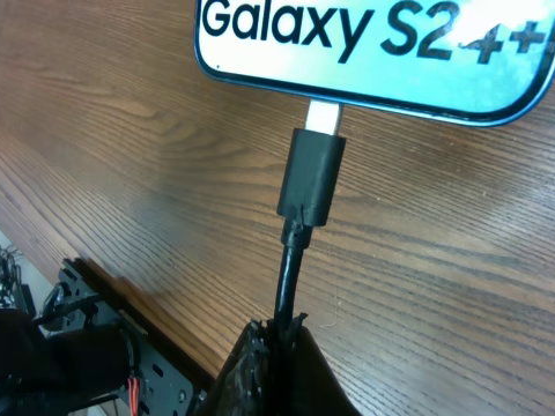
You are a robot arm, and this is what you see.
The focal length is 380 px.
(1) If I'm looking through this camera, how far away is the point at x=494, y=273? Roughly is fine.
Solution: I'd estimate 9 in.
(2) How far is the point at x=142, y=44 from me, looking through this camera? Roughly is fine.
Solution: I'd say 17 in.
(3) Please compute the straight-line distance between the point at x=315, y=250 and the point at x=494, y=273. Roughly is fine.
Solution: They're about 5 in apart.
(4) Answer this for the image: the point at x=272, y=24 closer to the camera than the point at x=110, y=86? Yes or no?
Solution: yes
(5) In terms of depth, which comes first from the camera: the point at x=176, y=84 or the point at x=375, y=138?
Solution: Looks like the point at x=375, y=138.
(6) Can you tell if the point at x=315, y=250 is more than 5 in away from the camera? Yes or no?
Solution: yes
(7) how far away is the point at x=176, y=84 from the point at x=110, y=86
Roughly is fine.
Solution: I get 5 in.
